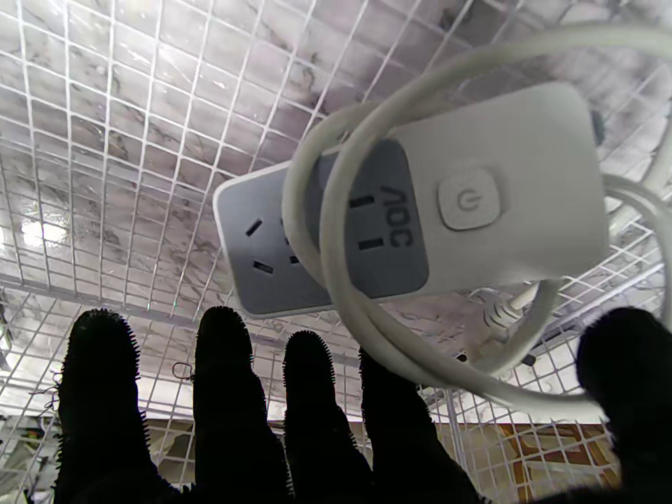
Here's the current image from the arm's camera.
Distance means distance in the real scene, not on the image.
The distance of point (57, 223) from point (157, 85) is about 4.4 inches.
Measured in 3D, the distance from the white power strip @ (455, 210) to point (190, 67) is 4.5 inches.
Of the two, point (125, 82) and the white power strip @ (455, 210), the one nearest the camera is the white power strip @ (455, 210).
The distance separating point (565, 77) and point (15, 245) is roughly 11.6 inches.
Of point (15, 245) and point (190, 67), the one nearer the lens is point (190, 67).
